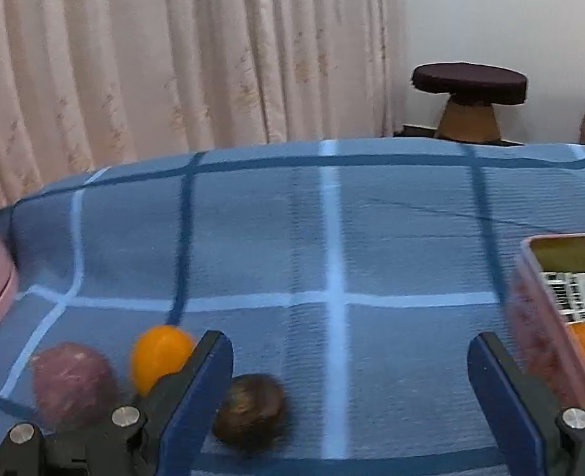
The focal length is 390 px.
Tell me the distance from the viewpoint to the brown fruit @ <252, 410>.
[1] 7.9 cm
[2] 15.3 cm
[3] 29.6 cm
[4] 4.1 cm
[2]
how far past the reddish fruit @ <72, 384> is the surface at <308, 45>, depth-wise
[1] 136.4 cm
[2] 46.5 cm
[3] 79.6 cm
[1]
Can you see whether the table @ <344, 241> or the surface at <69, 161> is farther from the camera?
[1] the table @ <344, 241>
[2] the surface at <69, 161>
[2]
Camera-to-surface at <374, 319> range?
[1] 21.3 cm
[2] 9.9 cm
[1]
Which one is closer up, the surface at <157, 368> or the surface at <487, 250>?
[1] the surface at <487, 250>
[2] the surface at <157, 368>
[2]
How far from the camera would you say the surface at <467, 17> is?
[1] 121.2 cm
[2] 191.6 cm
[2]
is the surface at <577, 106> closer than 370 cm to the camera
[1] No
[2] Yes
[2]
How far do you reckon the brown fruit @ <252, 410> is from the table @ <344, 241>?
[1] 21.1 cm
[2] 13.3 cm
[2]
